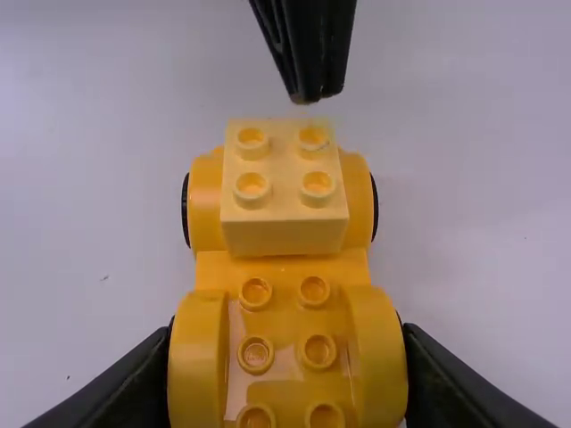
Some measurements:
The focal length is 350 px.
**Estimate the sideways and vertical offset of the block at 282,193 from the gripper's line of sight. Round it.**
left: 0.00 metres, up: 0.04 metres

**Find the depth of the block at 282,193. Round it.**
0.09 metres

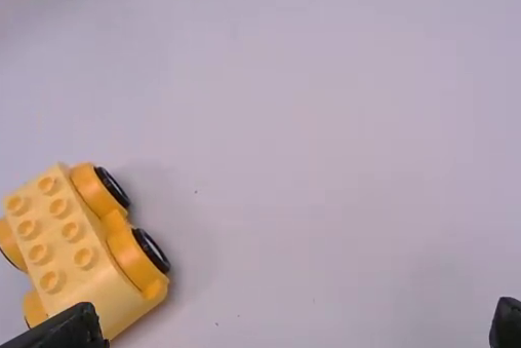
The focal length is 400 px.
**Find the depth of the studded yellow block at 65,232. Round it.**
0.18 metres

